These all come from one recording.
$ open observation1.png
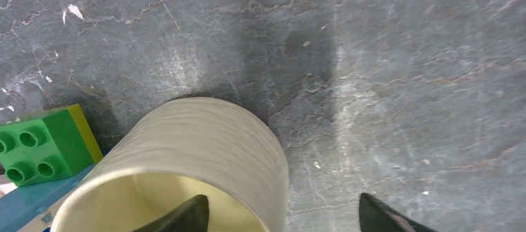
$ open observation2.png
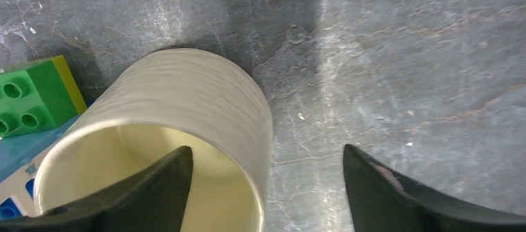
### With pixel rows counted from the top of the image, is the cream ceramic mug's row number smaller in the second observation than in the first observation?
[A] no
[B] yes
B

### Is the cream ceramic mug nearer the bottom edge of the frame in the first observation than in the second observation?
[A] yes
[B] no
A

